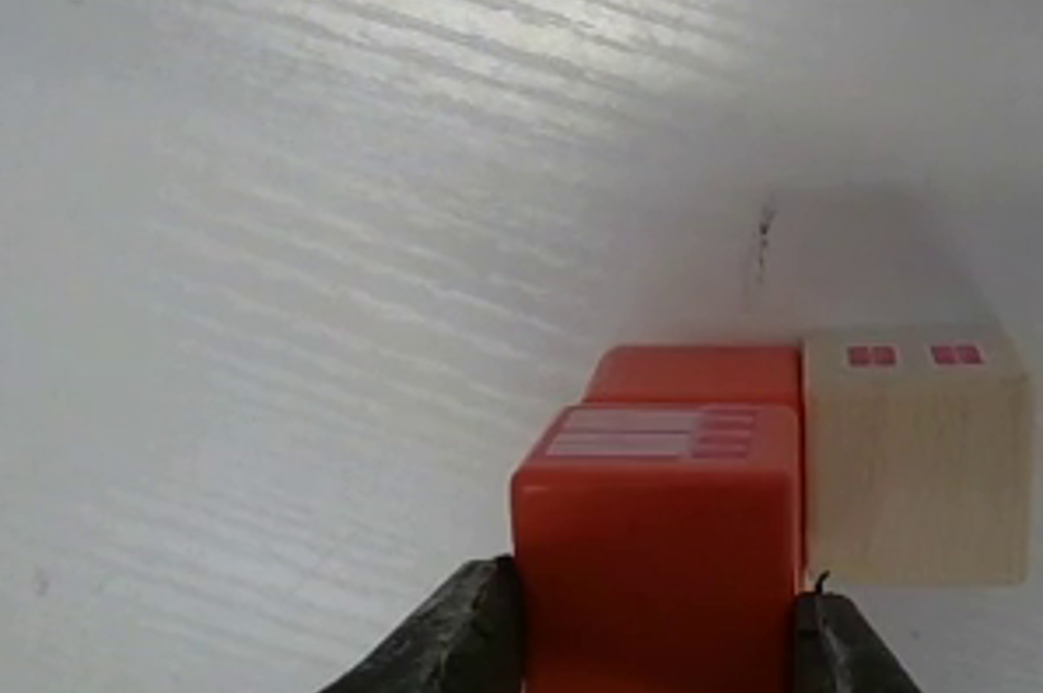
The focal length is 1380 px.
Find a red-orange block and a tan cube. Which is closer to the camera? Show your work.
Red-orange block: at (656, 512), depth ~ 14.3 cm
Tan cube: at (918, 411), depth ~ 17.9 cm
Comparison: 14.3 < 17.9
Answer: red-orange block
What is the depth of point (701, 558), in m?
0.145
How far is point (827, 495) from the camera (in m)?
0.183
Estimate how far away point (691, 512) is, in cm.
14.3
